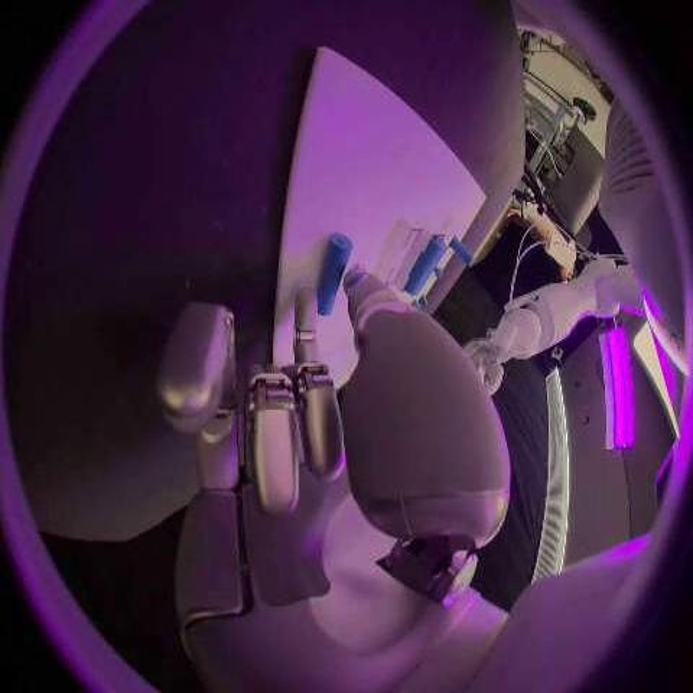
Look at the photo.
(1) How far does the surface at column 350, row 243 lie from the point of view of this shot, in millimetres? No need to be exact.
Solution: 114 millimetres
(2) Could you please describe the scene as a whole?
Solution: A wide-angle view with a dark circular border shows a robotic hand with jointed metallic fingers near a pale board that holds several blue cylindrical objects and some clear pieces. The board lies on a dark surface, and the scene has a strong purple tint. To the right, there are another robotic limb, cables, and assorted equipment in the background.
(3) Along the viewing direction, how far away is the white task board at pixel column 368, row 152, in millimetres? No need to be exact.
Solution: 89 millimetres
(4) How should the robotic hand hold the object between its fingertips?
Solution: It should pinch the object gently but firmly on opposite sides so that it does not slip.
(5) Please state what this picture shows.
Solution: The picture shows a metallic robotic hand reaching towards blue cylindrical objects on a pale board, under purple-tinted lighting.
